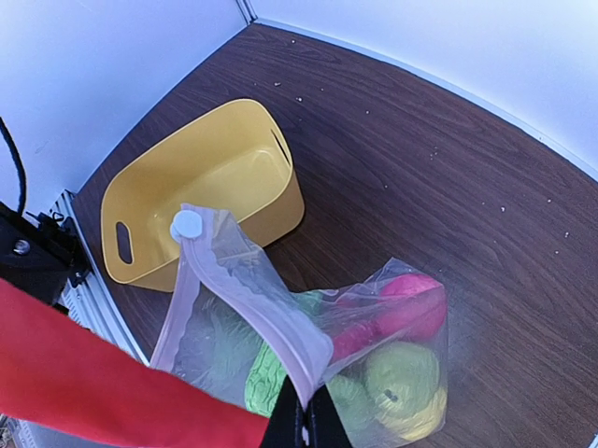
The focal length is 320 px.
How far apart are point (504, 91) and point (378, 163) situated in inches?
10.47

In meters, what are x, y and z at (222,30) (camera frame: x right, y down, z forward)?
(-0.232, -0.552, 0.777)

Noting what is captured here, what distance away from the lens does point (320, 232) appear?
0.461 metres

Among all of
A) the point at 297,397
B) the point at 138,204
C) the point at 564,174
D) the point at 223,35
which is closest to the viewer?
the point at 297,397

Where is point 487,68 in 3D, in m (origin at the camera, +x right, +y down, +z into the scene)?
(0.310, -0.259, 0.429)

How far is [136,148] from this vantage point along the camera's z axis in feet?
2.183

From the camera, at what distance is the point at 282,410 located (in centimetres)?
7.2

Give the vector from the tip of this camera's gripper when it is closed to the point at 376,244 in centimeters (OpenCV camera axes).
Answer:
(9.9, -2.4, 34.1)

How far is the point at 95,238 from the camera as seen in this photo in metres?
0.588

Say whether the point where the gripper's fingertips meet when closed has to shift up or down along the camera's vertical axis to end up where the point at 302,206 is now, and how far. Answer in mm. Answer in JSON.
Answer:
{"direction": "up", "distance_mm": 76}

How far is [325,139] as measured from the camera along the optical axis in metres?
0.527

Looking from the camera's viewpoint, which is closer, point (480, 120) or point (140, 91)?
point (480, 120)

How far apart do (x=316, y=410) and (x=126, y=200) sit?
53.1 cm

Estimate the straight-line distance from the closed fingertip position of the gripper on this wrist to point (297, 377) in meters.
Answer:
0.016

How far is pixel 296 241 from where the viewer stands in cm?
46.6

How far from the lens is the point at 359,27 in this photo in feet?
1.871

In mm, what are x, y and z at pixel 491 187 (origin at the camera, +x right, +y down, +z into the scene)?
(282, -53, 418)

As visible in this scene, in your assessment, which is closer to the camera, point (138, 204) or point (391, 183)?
point (391, 183)

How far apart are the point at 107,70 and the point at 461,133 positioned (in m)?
0.791

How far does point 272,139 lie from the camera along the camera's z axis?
510 millimetres

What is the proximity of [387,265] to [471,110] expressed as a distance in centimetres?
31.7

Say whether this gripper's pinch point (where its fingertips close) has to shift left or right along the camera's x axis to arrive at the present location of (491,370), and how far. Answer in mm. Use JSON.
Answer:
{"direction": "right", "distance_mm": 238}

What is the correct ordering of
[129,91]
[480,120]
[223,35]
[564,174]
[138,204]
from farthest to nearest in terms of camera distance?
1. [223,35]
2. [129,91]
3. [138,204]
4. [480,120]
5. [564,174]

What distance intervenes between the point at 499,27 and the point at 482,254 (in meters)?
0.342

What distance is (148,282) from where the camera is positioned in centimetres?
40.0

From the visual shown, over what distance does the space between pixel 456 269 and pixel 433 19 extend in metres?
0.409

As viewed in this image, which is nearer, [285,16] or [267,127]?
[267,127]
